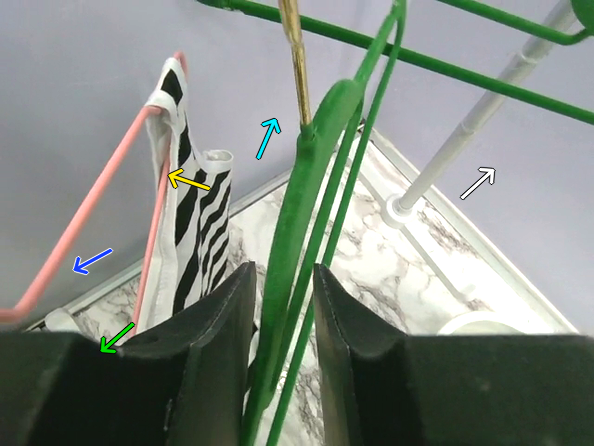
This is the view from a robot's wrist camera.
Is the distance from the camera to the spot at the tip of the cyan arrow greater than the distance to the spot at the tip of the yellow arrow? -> yep
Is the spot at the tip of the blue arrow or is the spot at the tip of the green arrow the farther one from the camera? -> the spot at the tip of the blue arrow
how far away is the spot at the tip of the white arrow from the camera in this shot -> 22.9 inches
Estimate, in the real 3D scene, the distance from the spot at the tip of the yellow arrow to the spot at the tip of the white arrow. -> 20.7 inches
